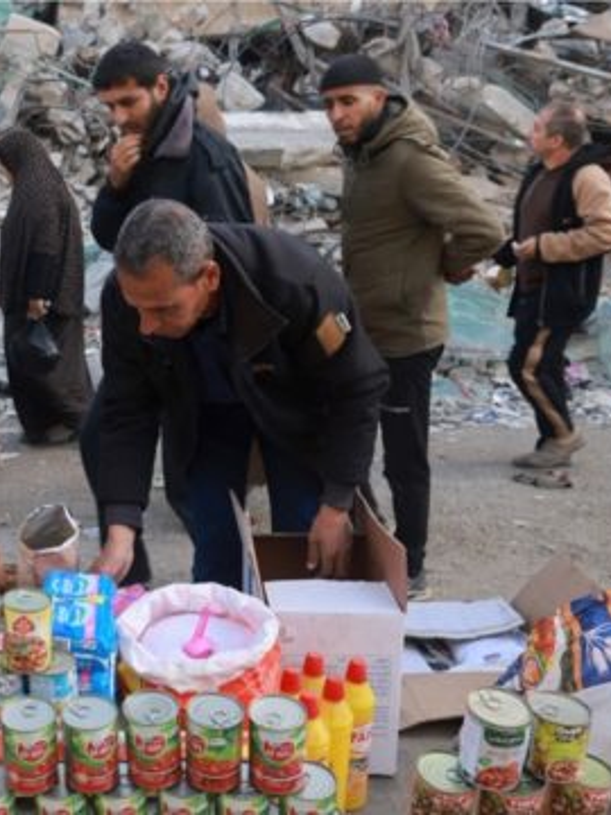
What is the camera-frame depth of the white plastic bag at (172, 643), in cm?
227.0
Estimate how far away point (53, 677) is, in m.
2.091
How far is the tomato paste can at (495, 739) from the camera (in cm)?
190.9
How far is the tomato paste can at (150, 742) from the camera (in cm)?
190.2
